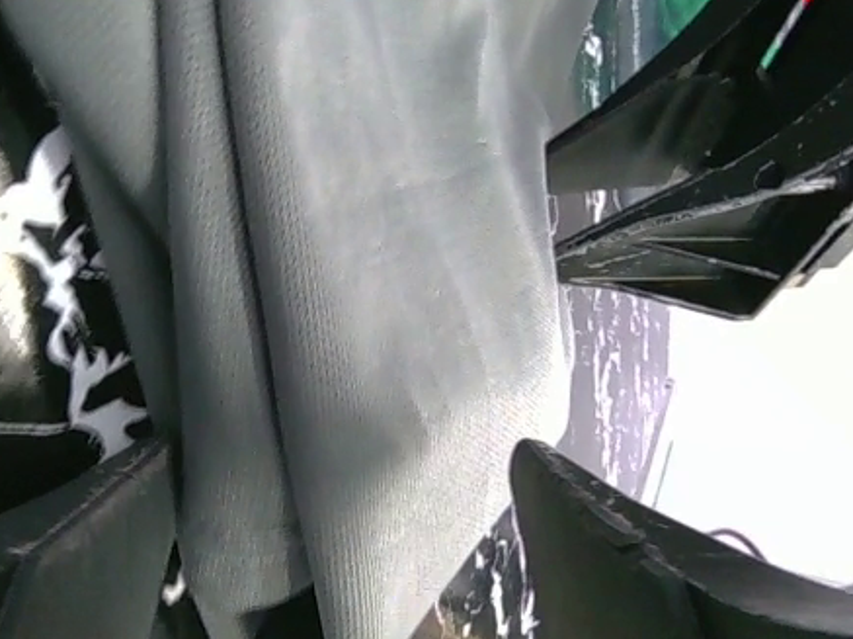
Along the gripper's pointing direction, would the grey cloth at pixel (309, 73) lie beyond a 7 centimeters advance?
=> no
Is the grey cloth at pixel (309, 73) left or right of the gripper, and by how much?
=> left 0.5 centimeters
